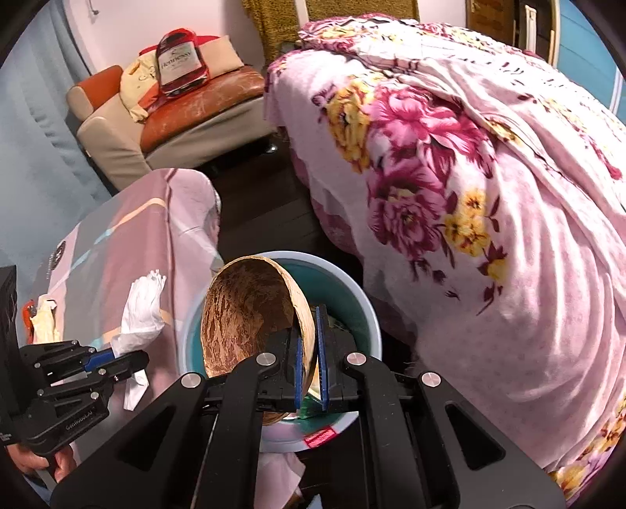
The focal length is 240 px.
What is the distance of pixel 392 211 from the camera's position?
245 millimetres

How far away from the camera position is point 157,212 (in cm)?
32.8

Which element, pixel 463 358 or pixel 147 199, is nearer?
pixel 463 358

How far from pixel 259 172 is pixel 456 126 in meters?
1.068

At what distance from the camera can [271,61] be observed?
3.723 ft

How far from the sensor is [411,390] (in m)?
0.067

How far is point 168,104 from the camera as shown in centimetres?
93.2

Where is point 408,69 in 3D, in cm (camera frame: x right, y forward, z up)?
(15.0, 26.2, 27.7)

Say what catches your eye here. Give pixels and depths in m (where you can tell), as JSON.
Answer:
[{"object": "bottle-shaped cushion", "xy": [180, 63]}, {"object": "red label", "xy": [321, 436], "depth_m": 0.177}, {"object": "orange-seated armchair", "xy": [204, 98], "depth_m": 0.855}]

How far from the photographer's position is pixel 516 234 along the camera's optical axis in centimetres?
12.2

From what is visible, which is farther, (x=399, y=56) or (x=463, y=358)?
(x=399, y=56)

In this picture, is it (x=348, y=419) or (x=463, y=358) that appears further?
(x=348, y=419)

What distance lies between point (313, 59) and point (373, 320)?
0.504m

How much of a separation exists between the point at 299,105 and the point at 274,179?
747 millimetres

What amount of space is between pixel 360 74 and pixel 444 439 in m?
0.399

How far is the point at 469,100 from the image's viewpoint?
0.199m

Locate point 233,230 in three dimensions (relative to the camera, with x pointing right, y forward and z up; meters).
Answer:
(-0.317, 0.970, 0.094)

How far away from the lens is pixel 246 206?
1.029 m
